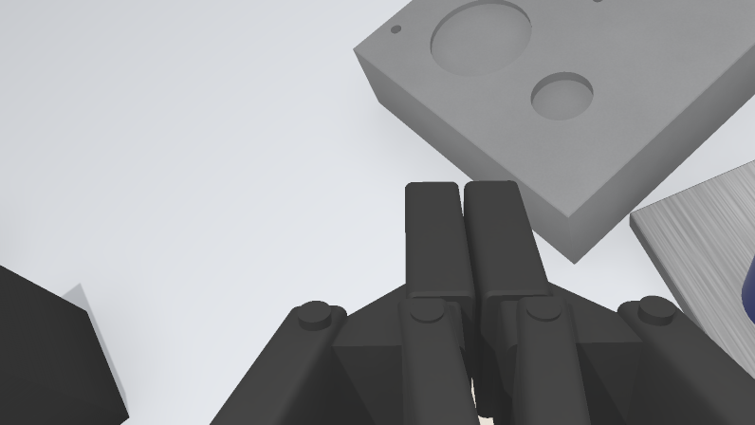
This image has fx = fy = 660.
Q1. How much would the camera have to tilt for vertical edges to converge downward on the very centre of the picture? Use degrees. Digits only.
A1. 35

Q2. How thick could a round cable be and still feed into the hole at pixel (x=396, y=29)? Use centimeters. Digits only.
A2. 0.6

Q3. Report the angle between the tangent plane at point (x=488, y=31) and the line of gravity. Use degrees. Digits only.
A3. 90

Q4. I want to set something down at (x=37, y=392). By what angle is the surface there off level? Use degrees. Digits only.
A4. 90

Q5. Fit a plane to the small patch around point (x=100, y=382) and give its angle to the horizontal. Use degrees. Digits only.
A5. 90

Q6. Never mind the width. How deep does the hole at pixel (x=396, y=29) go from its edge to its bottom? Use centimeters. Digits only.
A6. 0.4

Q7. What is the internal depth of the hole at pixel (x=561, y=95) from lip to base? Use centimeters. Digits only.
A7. 0.5

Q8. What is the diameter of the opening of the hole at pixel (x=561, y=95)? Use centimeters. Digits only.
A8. 2.6

